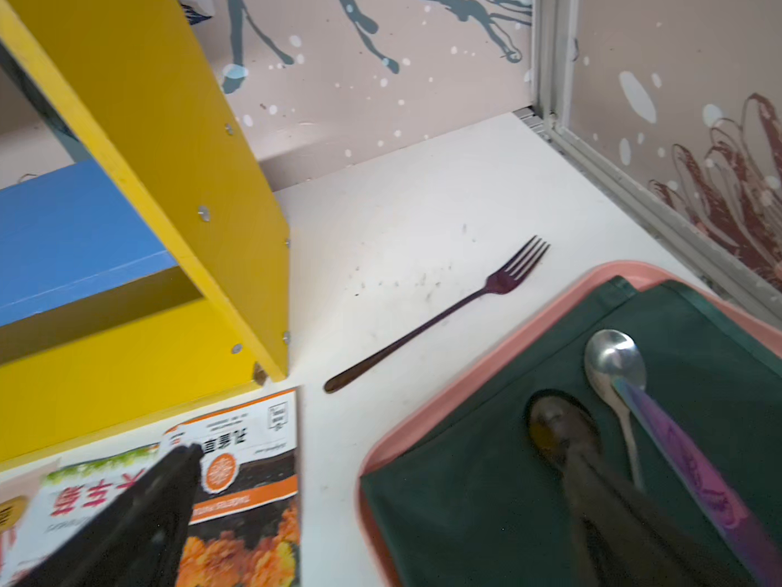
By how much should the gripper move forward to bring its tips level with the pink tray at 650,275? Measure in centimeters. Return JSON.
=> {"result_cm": 18.2}
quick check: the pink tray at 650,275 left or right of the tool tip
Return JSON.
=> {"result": "right"}
